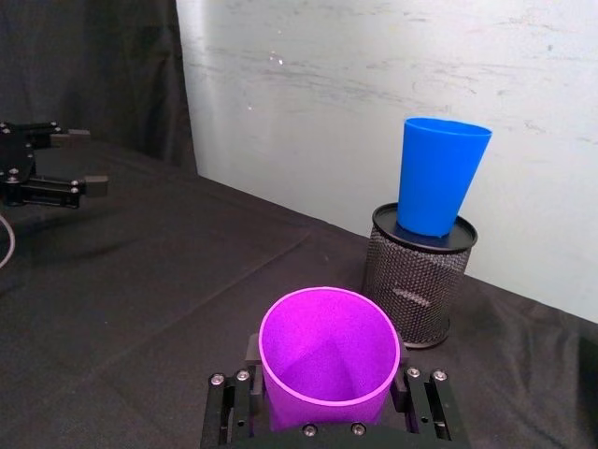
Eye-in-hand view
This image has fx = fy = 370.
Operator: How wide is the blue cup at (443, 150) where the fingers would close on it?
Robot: 5.0 cm or so.
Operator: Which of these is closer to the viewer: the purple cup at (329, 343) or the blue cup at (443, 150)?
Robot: It's the purple cup.
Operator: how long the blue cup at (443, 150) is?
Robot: My estimate is 9.4 cm.
